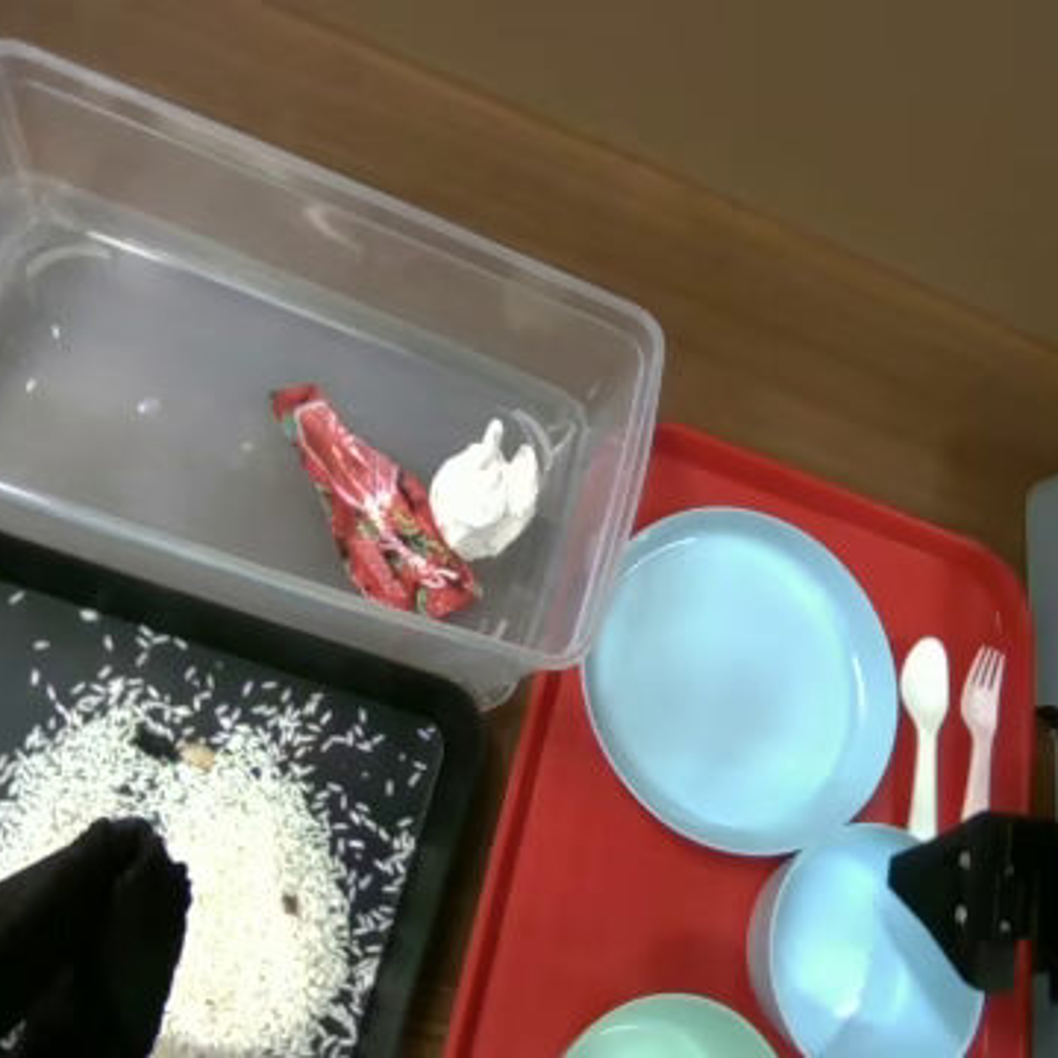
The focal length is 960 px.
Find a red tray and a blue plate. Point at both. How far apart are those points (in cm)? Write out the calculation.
Red tray: pixel (615, 900), depth ~ 45.4 cm
Blue plate: pixel (739, 662), depth ~ 51.9 cm
Gap across the image ~ 12.3 cm
Depth gap = 51.9 - 45.4 = 6.5 cm
Straight-line distance = sqrt(gap across the image**2 + depth gap**2) = sqrt(12.3**2 + 6.5**2) = 13.9 cm
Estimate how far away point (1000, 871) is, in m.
0.359
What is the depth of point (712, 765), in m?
0.492
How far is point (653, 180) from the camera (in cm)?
63.4
